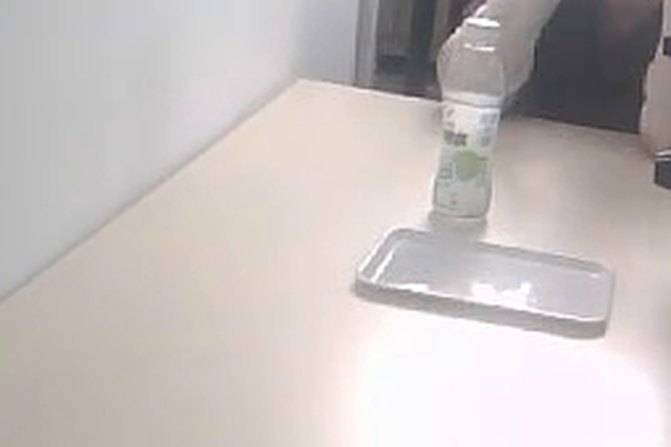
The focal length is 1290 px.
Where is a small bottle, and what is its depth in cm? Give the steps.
Pixel: (472, 88)
Edges: (462, 220), (479, 18)
Size in the image = √((479 - 462)² + (220 - 18)²) = 203 px
Physical size ≈ 13.4 cm
Depth = focal length × physical size / size in the image = 1290 × 13.4 / 203 = 85.2 cm
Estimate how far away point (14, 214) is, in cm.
70.0
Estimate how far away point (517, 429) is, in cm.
65.5
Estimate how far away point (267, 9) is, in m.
1.05
